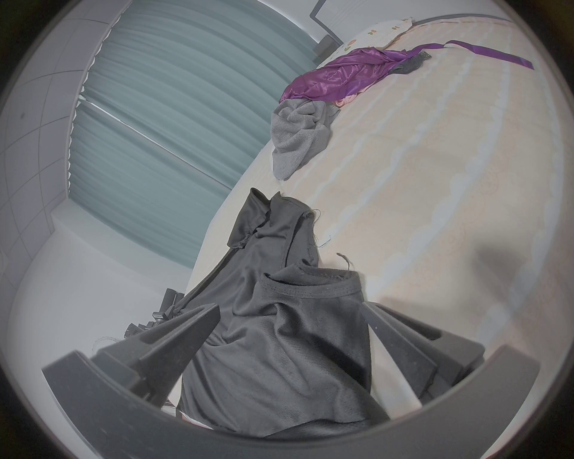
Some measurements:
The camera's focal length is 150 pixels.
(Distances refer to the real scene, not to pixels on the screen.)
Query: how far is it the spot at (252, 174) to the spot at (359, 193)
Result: Around 74.5 cm
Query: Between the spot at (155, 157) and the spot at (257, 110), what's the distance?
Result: Around 116.3 cm
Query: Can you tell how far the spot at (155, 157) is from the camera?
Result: Around 123.5 cm
